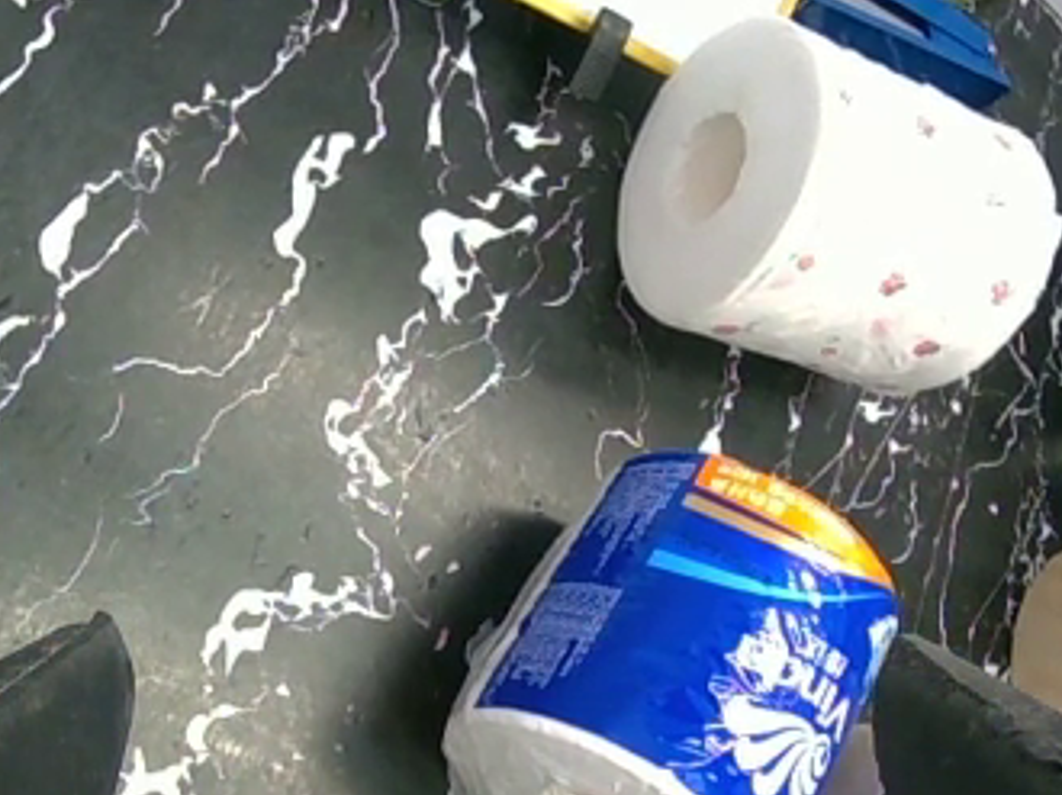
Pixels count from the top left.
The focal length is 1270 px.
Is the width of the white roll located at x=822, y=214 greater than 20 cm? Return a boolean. False
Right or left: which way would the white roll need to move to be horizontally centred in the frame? Left
